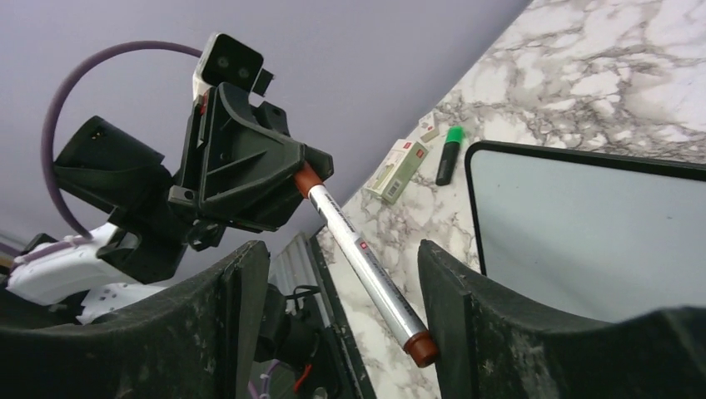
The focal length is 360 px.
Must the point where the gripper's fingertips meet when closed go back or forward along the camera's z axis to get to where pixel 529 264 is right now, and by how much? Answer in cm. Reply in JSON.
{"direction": "forward", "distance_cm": 8.6}

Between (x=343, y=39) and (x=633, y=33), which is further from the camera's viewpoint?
(x=343, y=39)

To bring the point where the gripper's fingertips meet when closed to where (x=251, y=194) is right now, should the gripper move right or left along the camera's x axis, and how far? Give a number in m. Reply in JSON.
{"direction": "left", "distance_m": 0.055}

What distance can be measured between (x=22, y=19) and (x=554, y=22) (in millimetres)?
795

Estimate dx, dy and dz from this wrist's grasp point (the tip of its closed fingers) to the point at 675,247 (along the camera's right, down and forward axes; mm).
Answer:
(141, 0, 2)

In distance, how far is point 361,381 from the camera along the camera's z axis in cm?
45.0

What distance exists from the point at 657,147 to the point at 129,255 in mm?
512

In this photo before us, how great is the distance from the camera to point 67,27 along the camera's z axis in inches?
20.76

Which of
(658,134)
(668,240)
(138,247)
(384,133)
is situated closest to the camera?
(668,240)

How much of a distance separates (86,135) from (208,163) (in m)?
0.102

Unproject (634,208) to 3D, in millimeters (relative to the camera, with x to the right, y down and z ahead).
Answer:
(126, 3, 160)

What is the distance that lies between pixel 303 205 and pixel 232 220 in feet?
1.716

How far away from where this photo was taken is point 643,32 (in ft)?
1.425

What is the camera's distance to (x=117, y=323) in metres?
0.064

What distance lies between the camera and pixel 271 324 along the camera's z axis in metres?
0.464

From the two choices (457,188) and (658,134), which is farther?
(457,188)

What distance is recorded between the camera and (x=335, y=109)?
2.269 feet

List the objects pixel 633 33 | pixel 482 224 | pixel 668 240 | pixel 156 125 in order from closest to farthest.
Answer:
pixel 668 240 → pixel 482 224 → pixel 633 33 → pixel 156 125

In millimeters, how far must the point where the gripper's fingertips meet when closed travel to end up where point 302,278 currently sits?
547

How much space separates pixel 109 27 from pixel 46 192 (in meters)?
0.300

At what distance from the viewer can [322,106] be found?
0.683m

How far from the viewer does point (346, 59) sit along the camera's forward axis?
2.165 ft

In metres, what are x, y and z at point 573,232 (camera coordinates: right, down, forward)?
(0.119, 0.017, 0.195)

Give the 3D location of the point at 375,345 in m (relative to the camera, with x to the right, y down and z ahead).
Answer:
(0.026, 0.185, 0.465)

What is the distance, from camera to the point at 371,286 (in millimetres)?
128

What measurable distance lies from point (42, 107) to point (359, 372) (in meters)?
0.621

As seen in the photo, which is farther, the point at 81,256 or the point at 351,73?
the point at 351,73
